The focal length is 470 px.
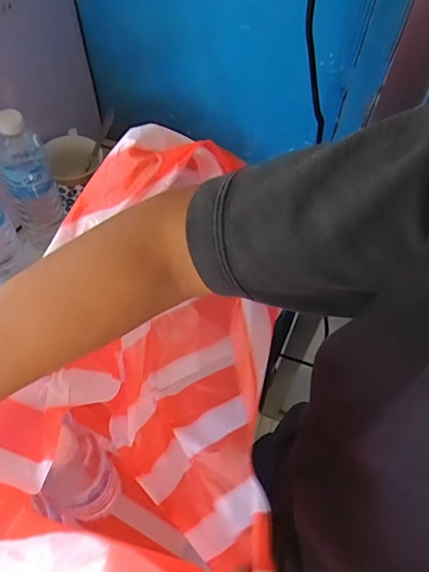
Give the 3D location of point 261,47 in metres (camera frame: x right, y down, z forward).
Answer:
(0.060, -0.302, 0.620)

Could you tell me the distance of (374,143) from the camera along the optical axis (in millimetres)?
224

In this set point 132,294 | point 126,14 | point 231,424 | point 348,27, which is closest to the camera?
point 132,294

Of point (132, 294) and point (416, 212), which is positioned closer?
point (416, 212)

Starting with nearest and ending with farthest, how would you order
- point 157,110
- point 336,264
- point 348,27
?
point 336,264, point 348,27, point 157,110

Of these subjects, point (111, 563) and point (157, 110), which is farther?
point (157, 110)

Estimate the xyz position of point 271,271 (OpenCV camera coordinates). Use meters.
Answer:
(0.030, -0.008, 0.247)

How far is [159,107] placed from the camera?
2.506ft

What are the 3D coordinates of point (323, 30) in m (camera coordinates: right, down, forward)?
(0.124, -0.291, 0.557)

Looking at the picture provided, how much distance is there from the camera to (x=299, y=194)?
23.2 centimetres

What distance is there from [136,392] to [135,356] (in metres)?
0.027

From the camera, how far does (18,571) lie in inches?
8.50

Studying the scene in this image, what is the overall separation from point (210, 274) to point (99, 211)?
0.393 feet

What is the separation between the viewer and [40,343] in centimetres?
27.7

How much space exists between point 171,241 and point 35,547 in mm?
169

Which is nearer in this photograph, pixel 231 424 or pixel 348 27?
pixel 231 424

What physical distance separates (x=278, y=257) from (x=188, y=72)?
56.0 centimetres

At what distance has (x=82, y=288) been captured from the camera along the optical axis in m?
0.269

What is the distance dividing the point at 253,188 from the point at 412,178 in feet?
0.265

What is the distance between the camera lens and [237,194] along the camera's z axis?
255 mm

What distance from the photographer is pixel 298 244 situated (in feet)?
0.754

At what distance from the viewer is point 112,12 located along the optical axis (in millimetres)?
685

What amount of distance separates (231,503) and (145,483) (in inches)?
3.91
